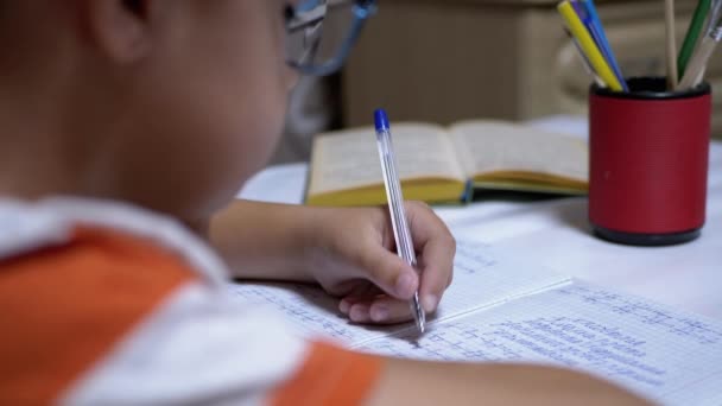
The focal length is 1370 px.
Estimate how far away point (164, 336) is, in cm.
54.1
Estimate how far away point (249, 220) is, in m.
0.861
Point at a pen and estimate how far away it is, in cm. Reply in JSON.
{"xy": [396, 207], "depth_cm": 80.6}
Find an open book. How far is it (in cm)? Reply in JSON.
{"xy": [447, 163], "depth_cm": 104.3}
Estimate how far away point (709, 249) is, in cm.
88.7
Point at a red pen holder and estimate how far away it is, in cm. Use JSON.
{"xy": [648, 162], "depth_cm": 88.0}
